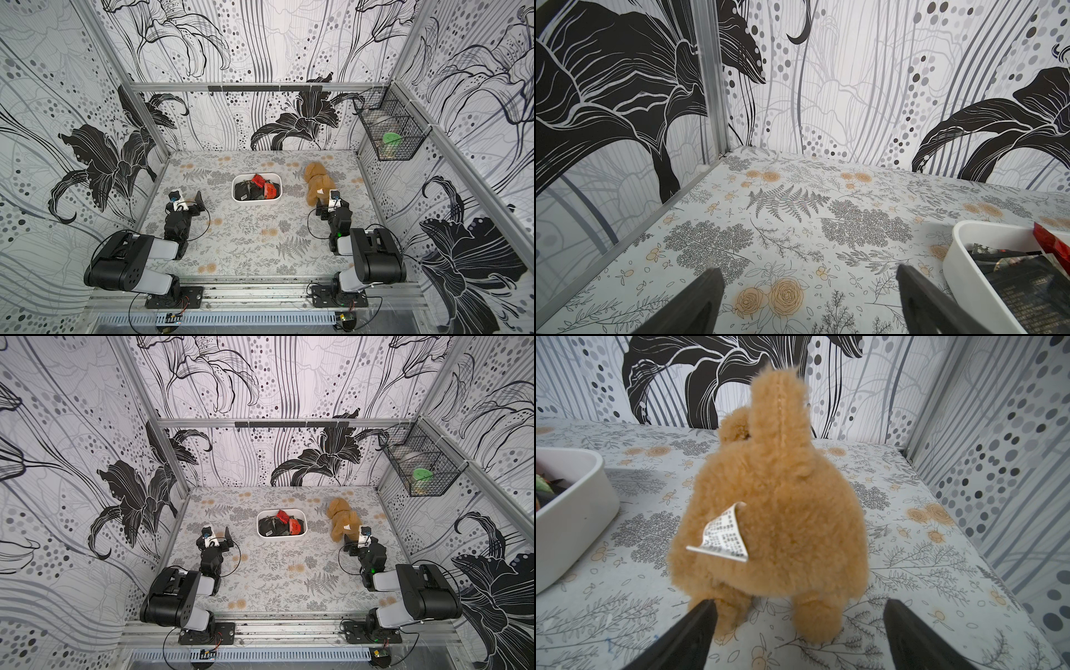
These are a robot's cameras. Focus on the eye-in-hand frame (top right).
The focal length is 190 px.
Along where the gripper points, the separation between its tips and the storage box seen at <963, 274> is 0.075 m.
To be in line with the storage box seen at <963, 274>, the fingertips should slide 0.177 m to the right.
Seen from the wrist camera, the storage box seen at <963, 274> sits off the gripper axis vertically, at 0.106 m down.
